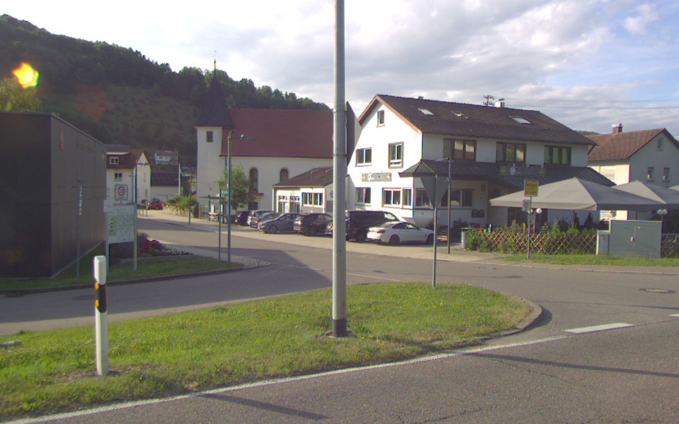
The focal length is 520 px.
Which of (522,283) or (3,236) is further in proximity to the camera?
(3,236)

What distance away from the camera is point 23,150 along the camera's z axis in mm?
17468

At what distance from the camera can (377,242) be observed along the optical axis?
30.4m

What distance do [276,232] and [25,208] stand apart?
2059 centimetres

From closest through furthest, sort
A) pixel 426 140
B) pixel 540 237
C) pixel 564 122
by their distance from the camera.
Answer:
pixel 540 237, pixel 426 140, pixel 564 122

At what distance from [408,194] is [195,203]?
32.2m

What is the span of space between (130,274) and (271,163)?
50.8 m

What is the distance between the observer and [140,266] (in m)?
17.9

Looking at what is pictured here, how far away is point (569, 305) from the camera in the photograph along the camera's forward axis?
9893 mm

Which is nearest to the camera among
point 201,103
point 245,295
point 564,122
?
point 245,295

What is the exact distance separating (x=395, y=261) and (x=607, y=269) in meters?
6.93

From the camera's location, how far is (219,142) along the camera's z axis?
218 feet

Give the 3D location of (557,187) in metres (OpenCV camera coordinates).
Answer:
(11.09, -1.21, 27.78)

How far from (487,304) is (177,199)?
190ft

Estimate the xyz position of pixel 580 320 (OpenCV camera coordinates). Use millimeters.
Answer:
(3656, 1595, 8314)

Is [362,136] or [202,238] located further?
[362,136]

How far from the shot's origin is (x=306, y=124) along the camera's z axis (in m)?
69.5

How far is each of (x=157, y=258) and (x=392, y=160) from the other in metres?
21.8

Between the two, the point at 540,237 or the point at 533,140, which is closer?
the point at 540,237

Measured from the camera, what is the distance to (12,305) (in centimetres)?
1236

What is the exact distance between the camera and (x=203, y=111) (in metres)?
68.2

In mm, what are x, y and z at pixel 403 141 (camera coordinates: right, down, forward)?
(4386, -4728, 37026)

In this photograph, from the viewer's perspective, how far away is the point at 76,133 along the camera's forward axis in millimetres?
22936
